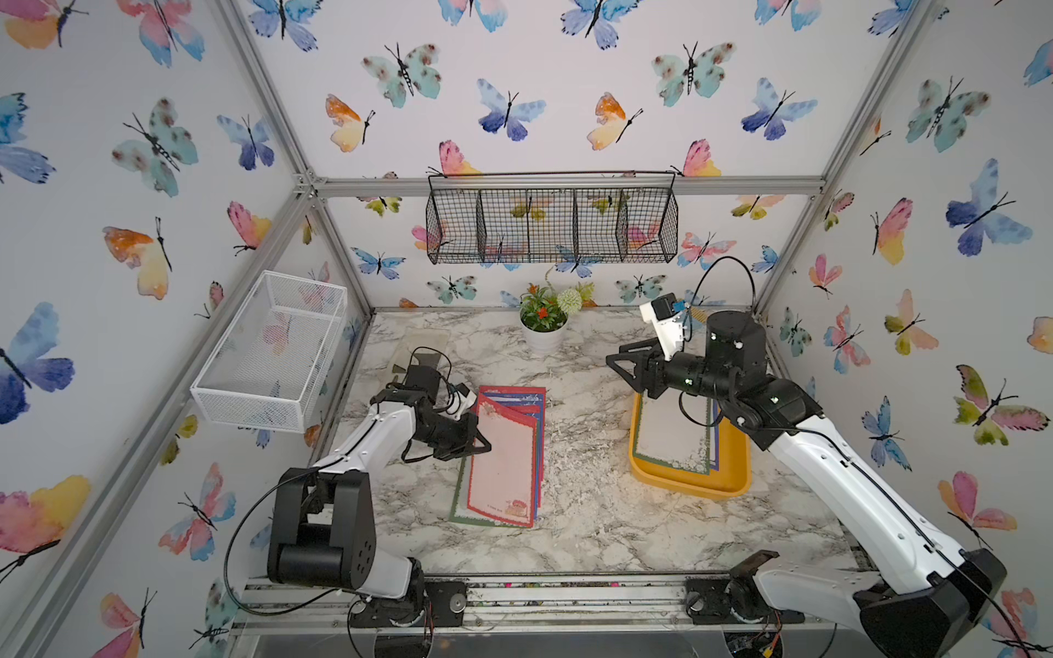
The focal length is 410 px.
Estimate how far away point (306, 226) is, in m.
0.99
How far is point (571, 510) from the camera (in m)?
0.86
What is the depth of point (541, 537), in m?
0.83
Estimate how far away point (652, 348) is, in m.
0.62
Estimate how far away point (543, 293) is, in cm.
102.8
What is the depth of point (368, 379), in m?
1.08
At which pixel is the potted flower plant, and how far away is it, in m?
(544, 312), 1.016 m
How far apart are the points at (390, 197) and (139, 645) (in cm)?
90.4
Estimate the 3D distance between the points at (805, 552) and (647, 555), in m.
0.31
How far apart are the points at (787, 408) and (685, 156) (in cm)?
66.2
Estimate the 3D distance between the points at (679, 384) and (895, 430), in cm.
52.1
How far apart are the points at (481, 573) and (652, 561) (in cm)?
33.4
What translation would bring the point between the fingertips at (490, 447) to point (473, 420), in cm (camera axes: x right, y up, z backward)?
-2.4, 6.8, 7.1
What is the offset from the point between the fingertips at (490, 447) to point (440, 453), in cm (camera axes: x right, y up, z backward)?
-8.8, 0.3, 6.1
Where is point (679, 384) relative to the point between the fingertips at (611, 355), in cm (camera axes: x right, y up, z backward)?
8.4, -4.1, 8.7
